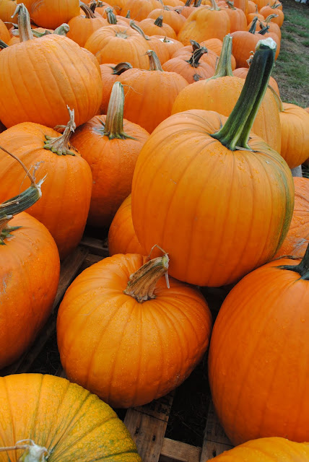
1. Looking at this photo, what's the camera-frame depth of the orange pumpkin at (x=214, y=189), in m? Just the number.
1.002
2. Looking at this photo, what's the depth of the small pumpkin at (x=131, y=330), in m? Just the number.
1.029
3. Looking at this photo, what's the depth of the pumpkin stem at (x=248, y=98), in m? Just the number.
0.996
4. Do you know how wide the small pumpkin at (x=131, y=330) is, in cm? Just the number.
26.8
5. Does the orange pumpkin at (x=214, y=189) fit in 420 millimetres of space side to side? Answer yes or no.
Yes
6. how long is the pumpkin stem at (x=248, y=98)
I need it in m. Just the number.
0.199
